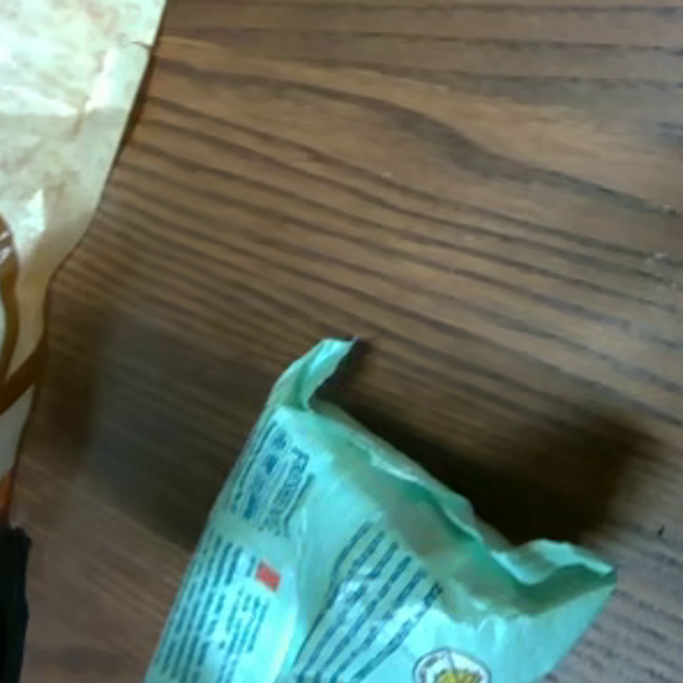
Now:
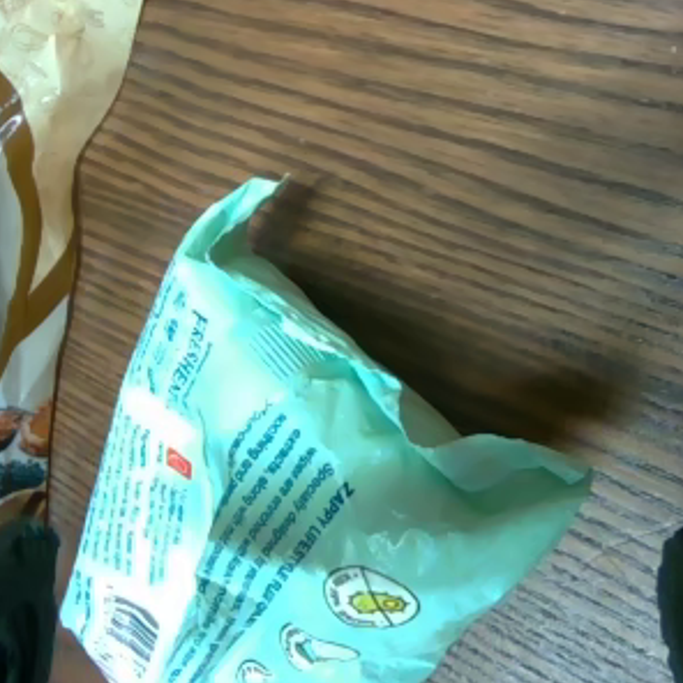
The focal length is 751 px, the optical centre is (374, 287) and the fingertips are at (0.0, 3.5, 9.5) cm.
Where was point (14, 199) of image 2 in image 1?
[0, 311]
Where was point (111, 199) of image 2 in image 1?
[74, 311]
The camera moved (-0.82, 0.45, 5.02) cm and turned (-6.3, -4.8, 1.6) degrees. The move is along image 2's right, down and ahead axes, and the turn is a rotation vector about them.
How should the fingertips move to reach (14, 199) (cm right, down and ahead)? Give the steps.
Match in image 1: (0, 311)
Lens distortion: small
With the camera's turn undone = (0, 311) rotated by (6.3, 4.8, -1.6) degrees = (75, 238)
Disparity in x = 75 - 14 = 61 px
Pixels from centre = 75 - 374 = -299 px
Depth = (focal length * move right - pixels from centre * move ahead) / disparity = (751 * (-0.82) - (-299) * 5.02) / 61 = (-615.82 - (-1500.98)) / 61 = 885.16 / 61 = 14.5 cm
Right of the camera = (x - centre x) * depth / focal length = (14 - 374) * 14.5 / 751 = -7.0 cm
Down from the camera = (y - centre y) * depth / focal length = (199 - 287) * 14.5 / 751 = -1.7 cm
Offset = (right, down, depth) - fingertips = (-7.0, -1.7, 14.5) - (0.0, 3.5, 9.5) = (-7.0, -5.2, 5.0) cm
Would closing now pinch that exact spot? no
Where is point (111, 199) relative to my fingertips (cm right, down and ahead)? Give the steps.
Match in image 1: (74, 311)
Lens distortion: small
With the camera's turn undone = (74, 311) rotated by (6.3, 4.8, -1.6) degrees = (144, 236)
Disparity in y = 236 - 199 = 37 px
Pixels from centre = 236 - 287 = -51 px
Depth = (focal length * move down - pixels from centre * move ahead) / disparity = (751 * 0.45 - (-51) * 5.02) / 37 = (337.95 - (-256.02)) / 37 = 593.97 / 37 = 16.1 cm
Right of the camera = (x - centre x) * depth / focal length = (111 - 374) * 16.1 / 751 = -5.6 cm
Down from the camera = (y - centre y) * depth / focal length = (199 - 287) * 16.1 / 751 = -1.9 cm
Offset = (right, down, depth) - fingertips = (-5.6, -1.9, 16.1) - (0.0, 3.5, 9.5) = (-5.6, -5.4, 6.6) cm
Would closing now pinch that exact spot? no
